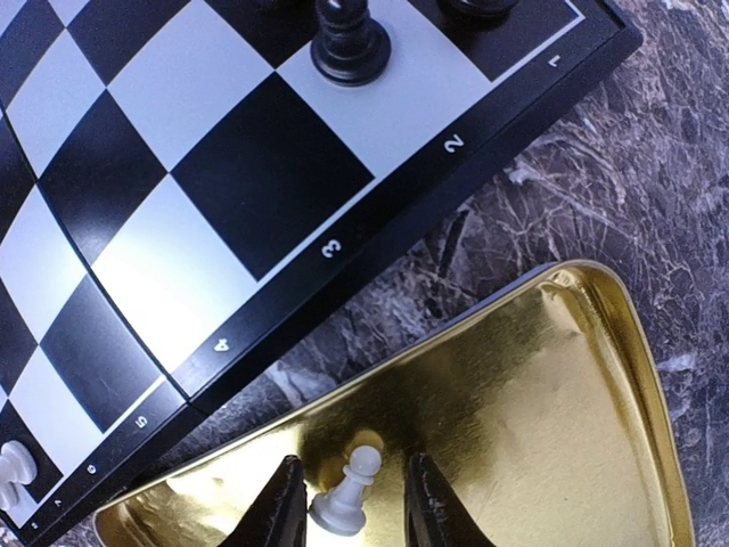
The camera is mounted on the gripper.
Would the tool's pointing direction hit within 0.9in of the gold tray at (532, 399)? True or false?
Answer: False
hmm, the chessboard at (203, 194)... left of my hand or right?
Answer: left
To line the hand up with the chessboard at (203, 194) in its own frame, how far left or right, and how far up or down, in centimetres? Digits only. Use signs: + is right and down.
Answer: [-3.2, -6.9]
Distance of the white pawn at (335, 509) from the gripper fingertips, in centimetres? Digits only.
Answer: 1.2
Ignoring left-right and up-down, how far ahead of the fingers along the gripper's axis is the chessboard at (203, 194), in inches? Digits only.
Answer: 0.5
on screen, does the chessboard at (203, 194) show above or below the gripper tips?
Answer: Above
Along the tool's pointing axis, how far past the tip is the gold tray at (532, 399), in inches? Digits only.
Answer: 0.2
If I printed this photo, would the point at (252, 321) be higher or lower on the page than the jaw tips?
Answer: Higher
